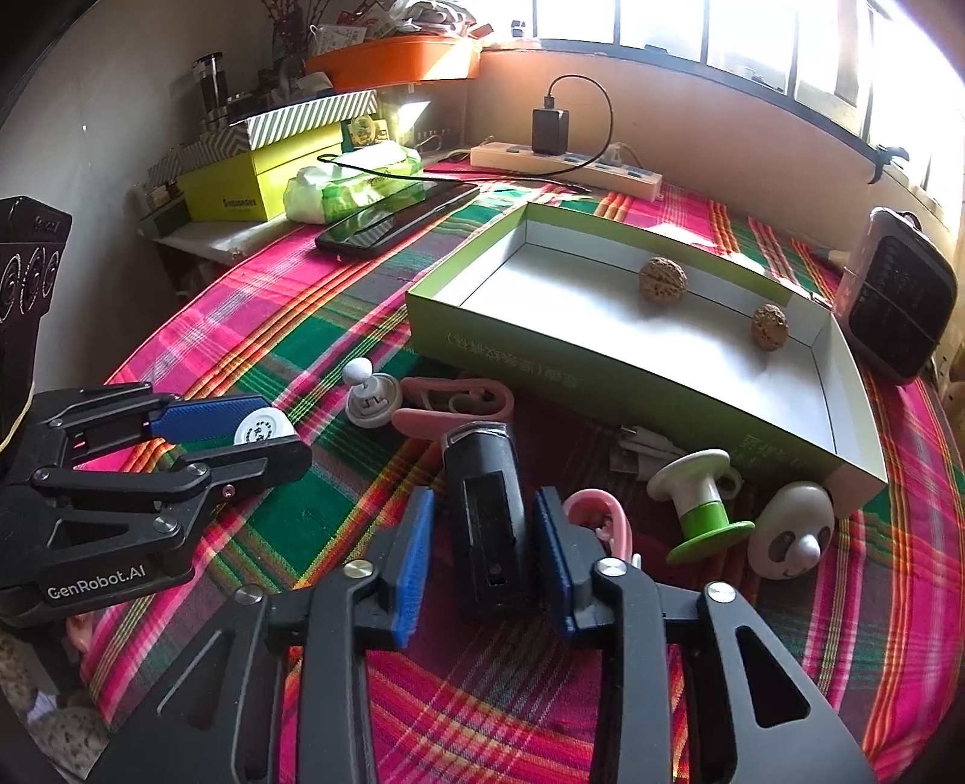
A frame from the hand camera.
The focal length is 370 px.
> Can you estimate how wide the white knob actually is? In centimeters, please.
around 2.3 centimetres
> I want to know how far the white knob is from the camera. In centimeters, please.
around 14.6 centimetres
> Is it the green-and-white spool or the green box that's closer to the camera?
the green-and-white spool
> Estimate depth: the phone. In centimeters, please.
around 28.3 centimetres
